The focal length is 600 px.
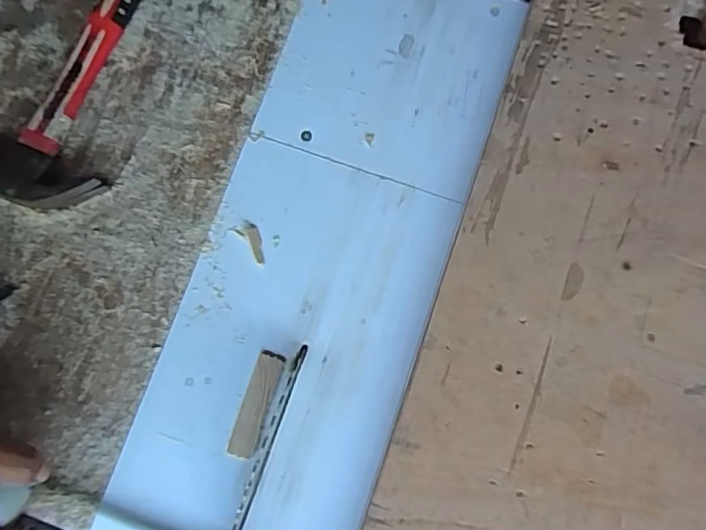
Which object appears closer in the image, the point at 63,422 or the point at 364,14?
the point at 63,422

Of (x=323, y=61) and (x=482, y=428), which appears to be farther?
(x=323, y=61)

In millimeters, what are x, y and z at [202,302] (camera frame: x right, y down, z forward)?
(-102, 25, 405)

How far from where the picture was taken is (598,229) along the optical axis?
1.302ft

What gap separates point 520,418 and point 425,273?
0.11m

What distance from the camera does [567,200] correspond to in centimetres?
40.1

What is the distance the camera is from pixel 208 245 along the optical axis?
41.2cm

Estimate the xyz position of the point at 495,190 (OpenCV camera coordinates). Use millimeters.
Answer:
(95, -50, 400)

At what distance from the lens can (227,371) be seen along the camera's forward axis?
396 mm

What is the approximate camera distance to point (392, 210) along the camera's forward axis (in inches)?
16.36

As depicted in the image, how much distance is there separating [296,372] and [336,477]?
0.07 m

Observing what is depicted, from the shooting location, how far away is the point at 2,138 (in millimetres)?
419

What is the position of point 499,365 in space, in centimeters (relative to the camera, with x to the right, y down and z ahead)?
(9.3, 6.4, 38.1)

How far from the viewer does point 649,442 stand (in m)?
0.37

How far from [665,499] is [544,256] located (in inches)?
6.52

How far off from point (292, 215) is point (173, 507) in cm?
20.6

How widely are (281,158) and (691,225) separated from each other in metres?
0.28

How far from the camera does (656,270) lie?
394 mm

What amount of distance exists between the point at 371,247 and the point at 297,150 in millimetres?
88

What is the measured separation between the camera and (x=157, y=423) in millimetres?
391
